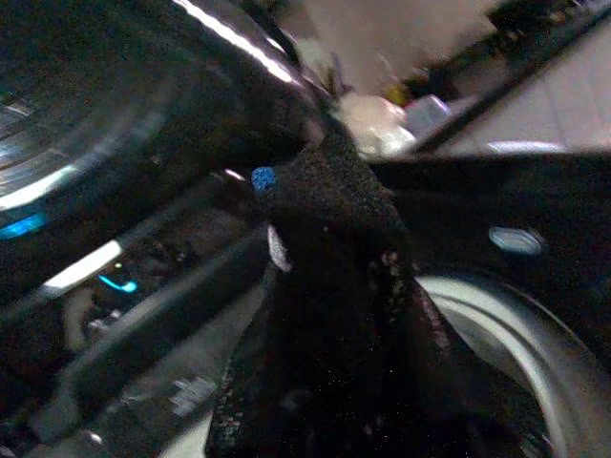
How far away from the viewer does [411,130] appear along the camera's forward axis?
92.4cm

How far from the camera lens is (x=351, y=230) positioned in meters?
0.062

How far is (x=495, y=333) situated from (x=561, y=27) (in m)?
1.065

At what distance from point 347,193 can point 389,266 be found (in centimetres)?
1.4

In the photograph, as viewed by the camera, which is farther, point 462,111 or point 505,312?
point 462,111

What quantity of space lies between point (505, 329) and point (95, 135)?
534 mm

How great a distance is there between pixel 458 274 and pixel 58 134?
0.520 m

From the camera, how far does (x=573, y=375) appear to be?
297 millimetres

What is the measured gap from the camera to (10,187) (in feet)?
1.662

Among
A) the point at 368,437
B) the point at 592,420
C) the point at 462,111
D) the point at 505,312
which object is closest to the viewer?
the point at 368,437

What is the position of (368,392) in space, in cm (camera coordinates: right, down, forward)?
(0.9, 2.6, 6.2)

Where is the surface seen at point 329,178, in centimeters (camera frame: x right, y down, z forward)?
(0.4, -0.9, 7.0)

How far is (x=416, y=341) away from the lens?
0.061 metres

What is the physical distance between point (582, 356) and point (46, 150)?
2.054 feet

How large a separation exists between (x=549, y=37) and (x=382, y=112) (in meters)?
0.512

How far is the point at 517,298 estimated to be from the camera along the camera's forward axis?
33.6 centimetres

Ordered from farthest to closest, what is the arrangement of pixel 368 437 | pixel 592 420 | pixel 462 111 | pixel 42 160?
pixel 462 111 → pixel 42 160 → pixel 592 420 → pixel 368 437

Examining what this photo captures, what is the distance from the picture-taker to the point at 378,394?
0.202 feet

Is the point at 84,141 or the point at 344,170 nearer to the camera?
the point at 344,170

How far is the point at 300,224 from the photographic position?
65 millimetres

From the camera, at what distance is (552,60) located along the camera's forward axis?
0.882 meters

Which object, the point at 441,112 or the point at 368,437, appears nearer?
the point at 368,437

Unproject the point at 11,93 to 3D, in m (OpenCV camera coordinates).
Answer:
(-0.374, -0.169, 0.485)
